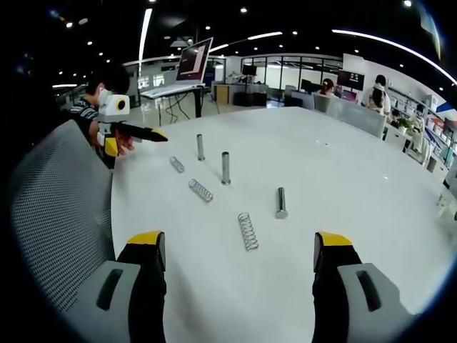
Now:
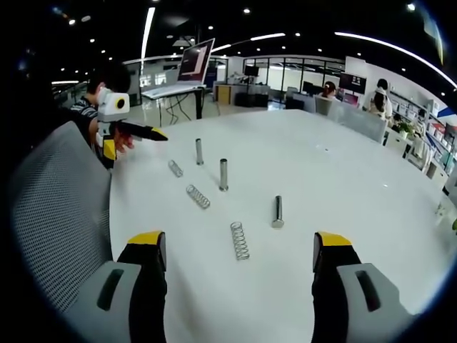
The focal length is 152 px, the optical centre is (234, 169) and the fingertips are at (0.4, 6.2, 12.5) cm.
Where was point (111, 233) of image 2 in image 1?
[113, 231]
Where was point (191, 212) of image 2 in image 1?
[194, 206]
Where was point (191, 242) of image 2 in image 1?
[195, 236]
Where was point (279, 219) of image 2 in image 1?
[283, 210]
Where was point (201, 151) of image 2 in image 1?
[202, 146]
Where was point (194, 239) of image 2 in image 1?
[198, 232]
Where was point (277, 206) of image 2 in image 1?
[280, 198]
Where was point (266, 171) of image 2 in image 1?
[267, 165]
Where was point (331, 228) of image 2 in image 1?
[332, 226]
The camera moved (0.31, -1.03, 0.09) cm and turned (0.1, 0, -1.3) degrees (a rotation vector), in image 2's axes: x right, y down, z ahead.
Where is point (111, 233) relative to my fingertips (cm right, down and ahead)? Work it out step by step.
Same point in image 1: (113, 231)
Lens distortion: too large to triangulate
Estimated depth ≈ 16.5 cm
Right of the camera ≈ -19.4 cm
Down from the camera ≈ 10.2 cm
From the fingertips = (right, down, depth) - fingertips = (-19.4, 10.2, 16.5) - (0.4, 6.2, 12.5) = (-19.8, 4.0, 4.0) cm
Would closing now pinch that exact spot? no
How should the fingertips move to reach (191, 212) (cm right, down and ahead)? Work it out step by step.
Same point in image 1: (194, 206)
Lens distortion: small
Without the rotation = (194, 206) rotated by (-0.1, 0, 1.3) degrees = (193, 205)
Parallax in y = 205 - 212 = -7 px, too small to triangulate
Estimated depth ≈ 21.8 cm
Right of the camera ≈ -6.5 cm
Down from the camera ≈ 6.6 cm
From the fingertips = (right, down, depth) - fingertips = (-6.5, 6.6, 21.8) - (0.4, 6.2, 12.5) = (-6.9, 0.4, 9.3) cm
Would closing now pinch that exact spot? no
